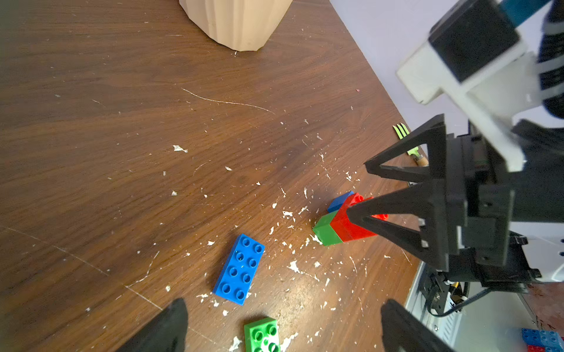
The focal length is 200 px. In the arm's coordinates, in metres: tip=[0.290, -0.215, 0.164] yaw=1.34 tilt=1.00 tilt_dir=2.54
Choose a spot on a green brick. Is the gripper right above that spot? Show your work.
Green brick: pixel (261, 331)
Spot straight below the gripper: (220, 293)
Offset right in the picture: about 0.046 m
Offset up in the picture: about -0.033 m
Picture right, in the arm's axes = (cos(yaw), sin(yaw)) = (cos(1.34), sin(1.34)) = (0.229, 0.973)
Picture up, in the arm's axes = (-sin(yaw), cos(yaw)) = (-0.973, 0.229)
Move = offset right * picture right + offset up * picture up = 0.046 * (0.229, 0.973) + (-0.033) * (-0.973, 0.229) = (0.043, 0.037) m
Target = tip + move = (0.290, -0.215) + (0.043, 0.037) = (0.333, -0.178) m
Length of the move = sqrt(0.043^2 + 0.037^2) = 0.057 m
Lined up (within 0.02 m)? 0.057 >= 0.02, so no
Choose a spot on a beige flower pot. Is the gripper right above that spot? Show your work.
Beige flower pot: pixel (239, 23)
Spot straight below the gripper: (220, 293)
Offset right in the picture: about -0.024 m (measured parallel to the ground, though from here the point appears right of the landing spot)
Offset up in the picture: about 0.329 m
Picture right, in the arm's axes = (cos(yaw), sin(yaw)) = (cos(1.34), sin(1.34)) = (0.229, 0.973)
Picture up, in the arm's axes = (-sin(yaw), cos(yaw)) = (-0.973, 0.229)
Move = offset right * picture right + offset up * picture up = -0.024 * (0.229, 0.973) + 0.329 * (-0.973, 0.229) = (-0.326, 0.052) m
Target = tip + move = (0.290, -0.215) + (-0.326, 0.052) = (-0.036, -0.163) m
Length of the move = sqrt((-0.326)^2 + 0.052^2) = 0.330 m
Lined up (within 0.02 m)? 0.330 >= 0.02, so no
